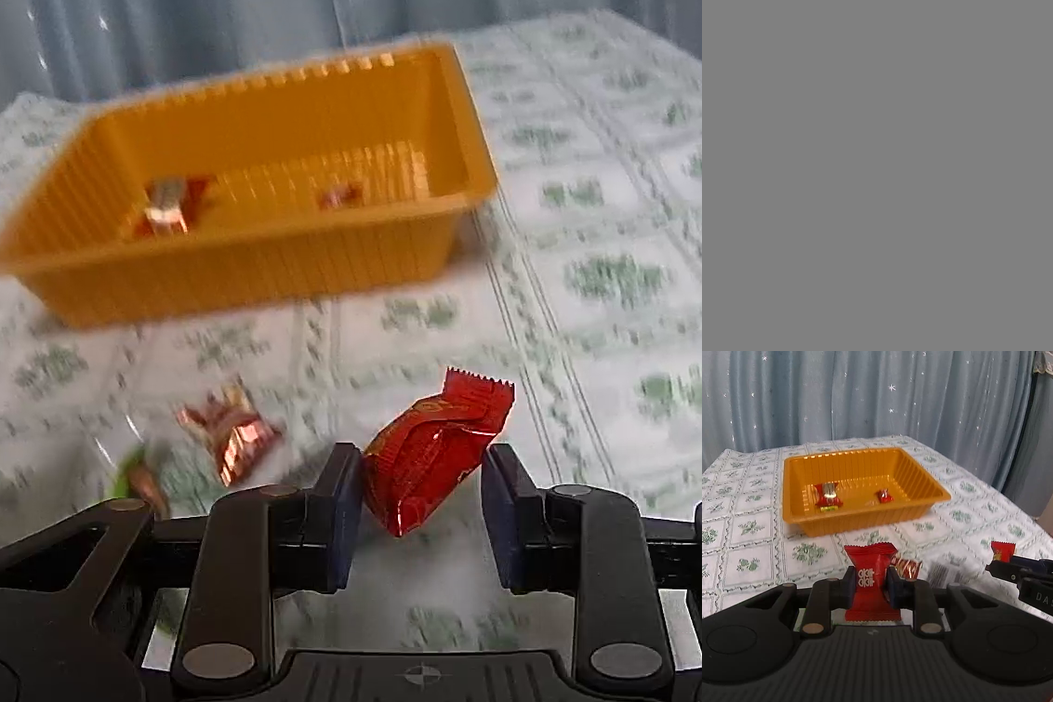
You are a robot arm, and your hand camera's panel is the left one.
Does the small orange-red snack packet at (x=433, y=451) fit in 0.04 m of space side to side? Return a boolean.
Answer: true
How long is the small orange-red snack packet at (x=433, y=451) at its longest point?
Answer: Roughly 0.040 m.
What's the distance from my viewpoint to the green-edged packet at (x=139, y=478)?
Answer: I'd say 0.245 m.
